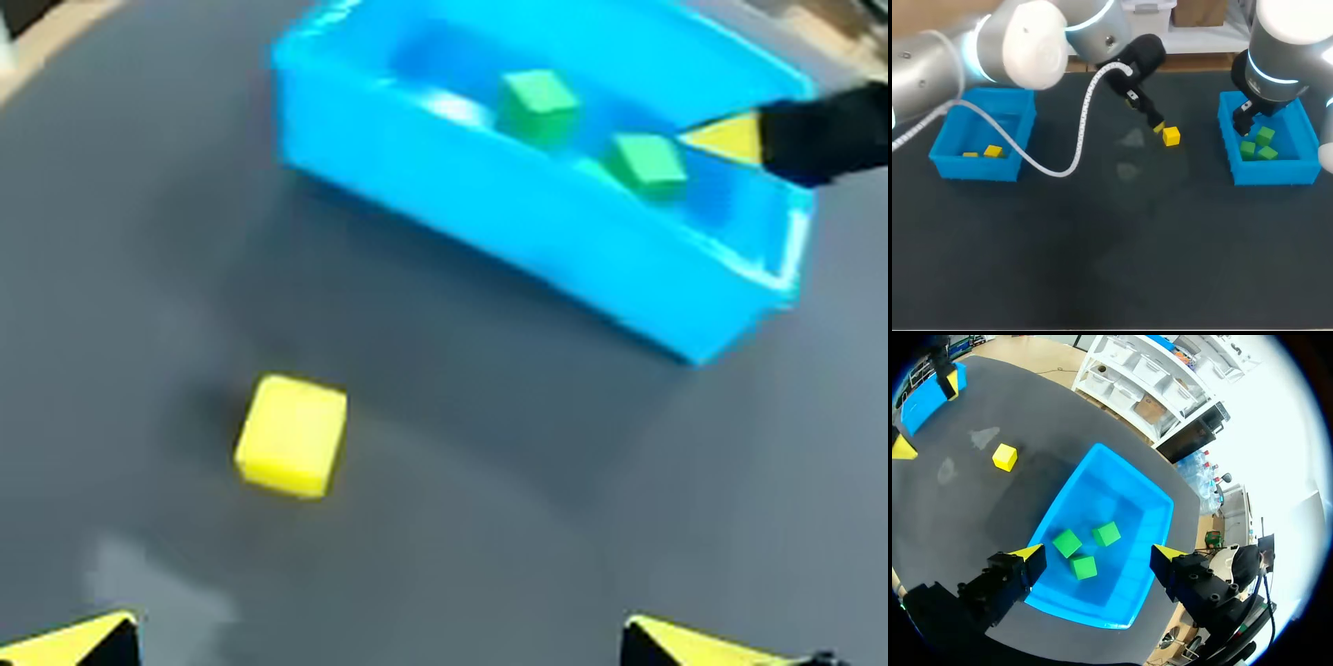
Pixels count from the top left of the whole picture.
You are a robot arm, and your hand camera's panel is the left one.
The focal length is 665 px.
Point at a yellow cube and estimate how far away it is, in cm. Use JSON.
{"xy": [287, 431], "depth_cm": 22.3}
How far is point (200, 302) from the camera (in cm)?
27.5
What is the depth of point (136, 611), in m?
0.223
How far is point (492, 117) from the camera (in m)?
0.327
